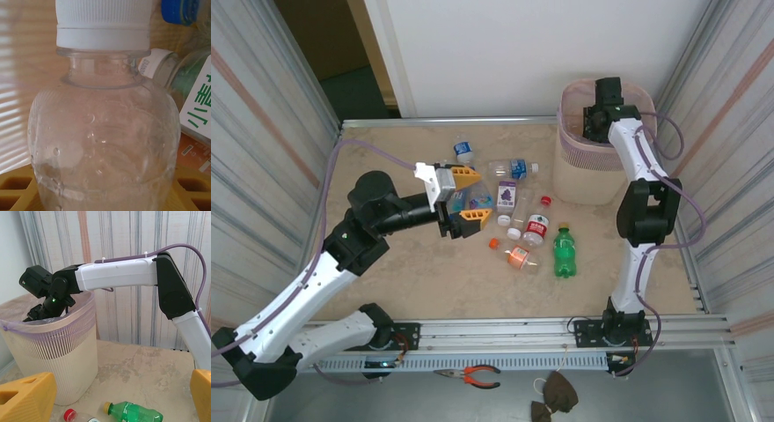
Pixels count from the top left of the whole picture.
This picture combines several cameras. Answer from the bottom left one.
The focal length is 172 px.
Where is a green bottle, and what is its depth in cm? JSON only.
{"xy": [133, 412], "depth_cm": 44.0}
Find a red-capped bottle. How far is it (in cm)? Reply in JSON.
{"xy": [71, 415], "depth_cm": 46.2}
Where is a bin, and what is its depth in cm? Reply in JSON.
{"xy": [47, 356], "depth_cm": 42.1}
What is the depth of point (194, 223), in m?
0.581
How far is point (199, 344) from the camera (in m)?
0.394
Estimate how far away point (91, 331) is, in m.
0.515
